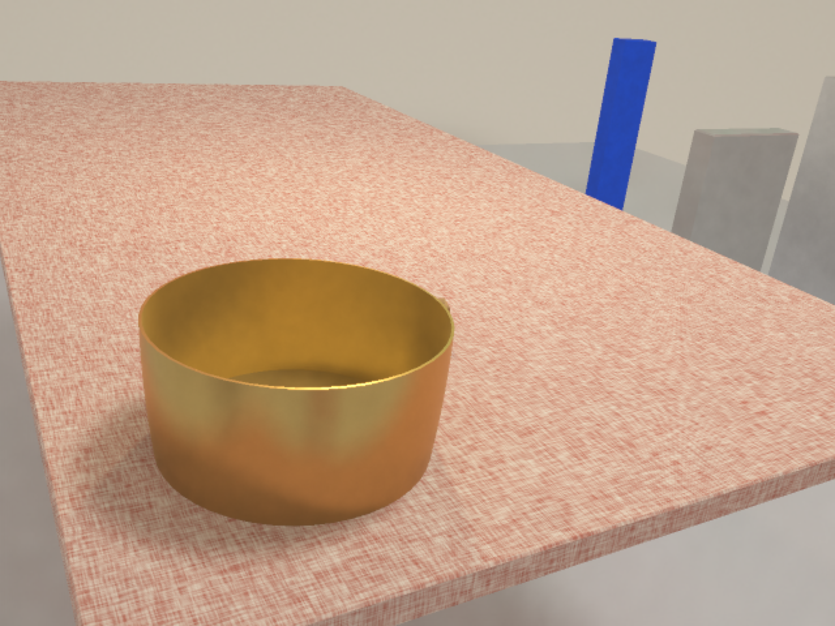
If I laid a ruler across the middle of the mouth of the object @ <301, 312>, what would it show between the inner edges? 24.7 cm.
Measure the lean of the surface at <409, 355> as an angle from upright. 4°.
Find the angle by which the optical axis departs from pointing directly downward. 66°.
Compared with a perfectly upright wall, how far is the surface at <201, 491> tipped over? 6°.
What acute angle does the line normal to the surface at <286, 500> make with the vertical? 85°.
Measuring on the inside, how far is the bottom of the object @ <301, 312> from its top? 11.5 cm.
